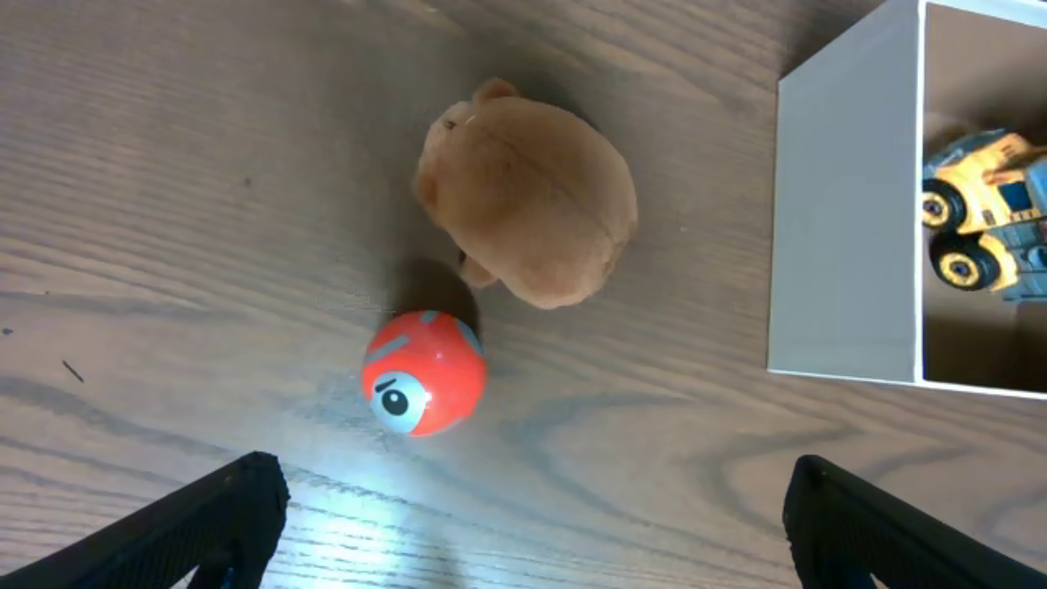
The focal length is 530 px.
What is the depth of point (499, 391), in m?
0.29
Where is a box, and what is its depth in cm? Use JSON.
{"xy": [843, 213], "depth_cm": 27.1}
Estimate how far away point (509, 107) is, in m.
0.23
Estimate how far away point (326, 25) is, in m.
0.29
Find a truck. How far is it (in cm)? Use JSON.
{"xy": [984, 213], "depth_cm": 30.2}
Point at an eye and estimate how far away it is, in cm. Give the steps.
Pixel: (396, 401)
Edge pixels: (373, 388), (423, 413)
Span in the image = √((423 - 373)² + (413 - 388)²) = 56 px
Real span ≈ 2.5 cm
Depth = focal length × real span / span in the image = 530 × 2.5 / 56 = 23.7 cm
